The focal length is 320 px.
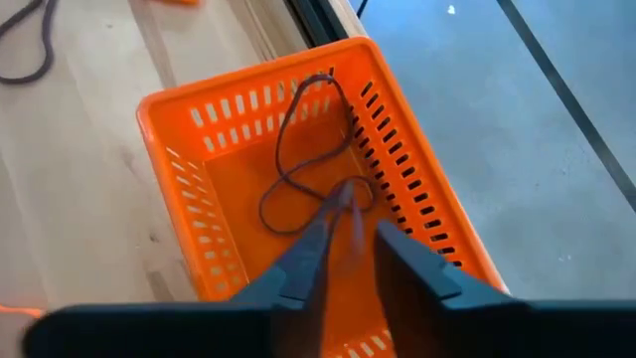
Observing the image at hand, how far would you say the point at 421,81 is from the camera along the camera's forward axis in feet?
4.167

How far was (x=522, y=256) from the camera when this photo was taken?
3.770 ft

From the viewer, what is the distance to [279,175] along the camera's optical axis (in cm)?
18.7

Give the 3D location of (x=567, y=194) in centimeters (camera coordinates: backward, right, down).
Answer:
(-125.0, 95.1, 6.3)

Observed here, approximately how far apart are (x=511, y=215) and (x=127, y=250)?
1.292m

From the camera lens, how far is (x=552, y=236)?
3.909ft

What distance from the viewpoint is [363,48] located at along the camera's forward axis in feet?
0.514

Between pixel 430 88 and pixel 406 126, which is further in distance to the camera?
pixel 430 88

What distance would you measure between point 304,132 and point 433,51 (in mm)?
1315

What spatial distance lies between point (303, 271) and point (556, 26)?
1.911 meters

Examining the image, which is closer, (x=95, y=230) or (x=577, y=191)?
(x=95, y=230)

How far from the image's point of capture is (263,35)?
0.700 ft

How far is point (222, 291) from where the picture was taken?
128 millimetres

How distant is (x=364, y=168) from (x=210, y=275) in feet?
0.352

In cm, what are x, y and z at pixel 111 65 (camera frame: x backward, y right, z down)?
(-19.1, -12.7, -6.8)

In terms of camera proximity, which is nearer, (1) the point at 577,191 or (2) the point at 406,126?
(2) the point at 406,126

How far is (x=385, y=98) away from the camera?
15.8 centimetres
